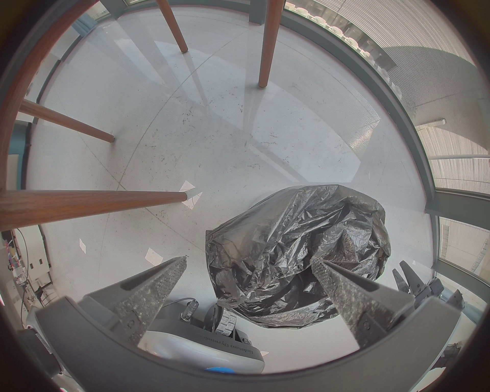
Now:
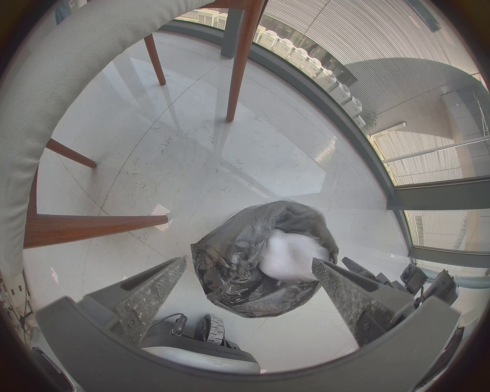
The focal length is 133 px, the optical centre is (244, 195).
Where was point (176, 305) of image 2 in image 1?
[190, 287]
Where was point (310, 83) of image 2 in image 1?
[354, 55]
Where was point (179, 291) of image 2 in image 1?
[193, 274]
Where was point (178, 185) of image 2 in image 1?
[200, 158]
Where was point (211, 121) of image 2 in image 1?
[241, 88]
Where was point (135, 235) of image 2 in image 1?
[152, 212]
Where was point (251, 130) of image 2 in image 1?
[288, 99]
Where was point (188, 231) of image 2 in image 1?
[209, 211]
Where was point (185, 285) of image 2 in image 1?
[201, 268]
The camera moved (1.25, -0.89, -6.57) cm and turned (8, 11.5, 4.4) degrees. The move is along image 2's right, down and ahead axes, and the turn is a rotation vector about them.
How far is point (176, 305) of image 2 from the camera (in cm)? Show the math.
Match in image 1: (190, 287)
Lens distortion: too large to triangulate
Depth by eye ~ 38.1 cm
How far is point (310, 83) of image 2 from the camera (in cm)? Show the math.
Match in image 1: (354, 55)
Lens distortion: too large to triangulate
Depth by eye ~ 50.5 cm
